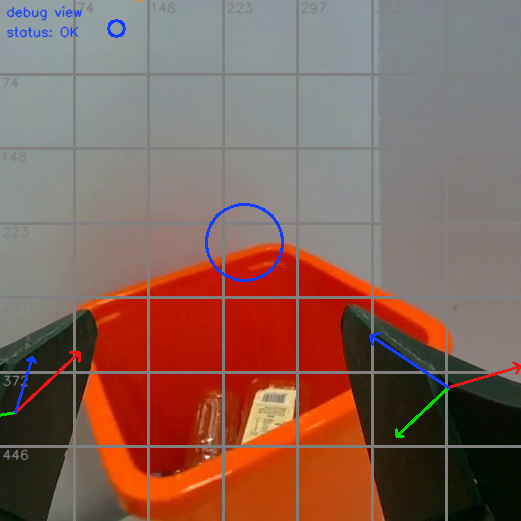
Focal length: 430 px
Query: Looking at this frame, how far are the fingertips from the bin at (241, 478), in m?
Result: 0.169
